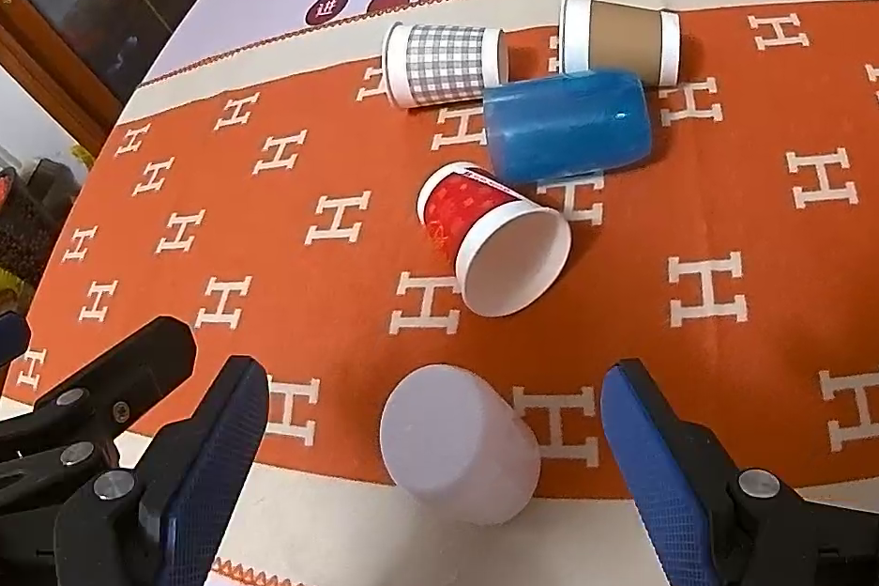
In a depth visualization where nearer surfaces are drawn brighter, which would appear brighter, the white cup located at (453, 442) or the blue cup located at (552, 129)?
(A) the blue cup
(B) the white cup

(B) the white cup

Sweeping your gaze down the frame from its upper edge, which would you notice first, the white cup located at (453, 442) or the red cup located at (505, 243)?
(A) the red cup
(B) the white cup

(A) the red cup

